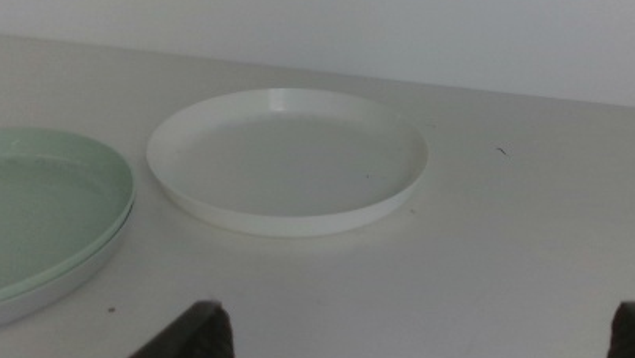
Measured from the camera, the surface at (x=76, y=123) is 21.3 inches away.
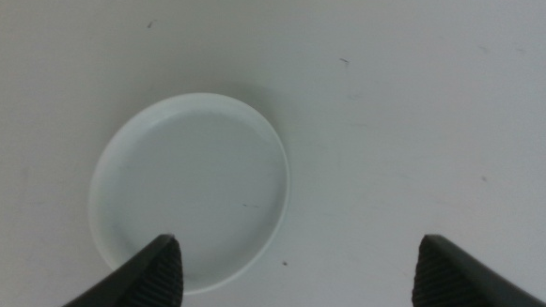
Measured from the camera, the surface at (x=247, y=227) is 15.5 inches away.
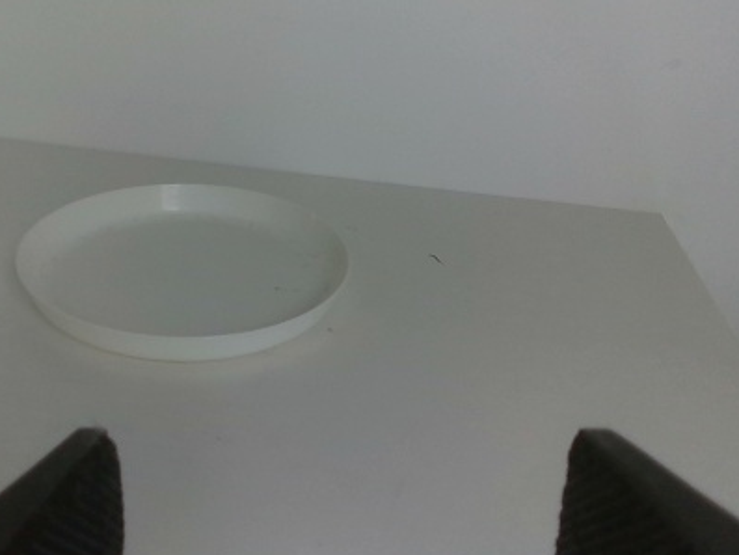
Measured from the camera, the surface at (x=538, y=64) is 23.9 inches away.
